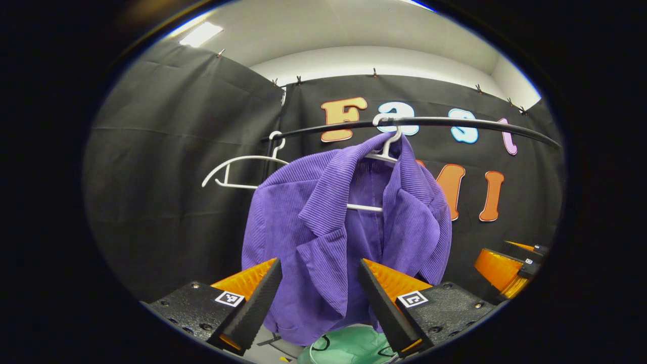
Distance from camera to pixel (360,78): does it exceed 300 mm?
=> yep
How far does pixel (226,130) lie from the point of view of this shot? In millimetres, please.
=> 667 mm
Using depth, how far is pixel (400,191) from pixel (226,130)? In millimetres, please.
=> 808 mm
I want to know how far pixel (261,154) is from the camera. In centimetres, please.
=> 87.6 cm
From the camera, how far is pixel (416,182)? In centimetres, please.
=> 22.5 cm
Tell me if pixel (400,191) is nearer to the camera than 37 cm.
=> yep
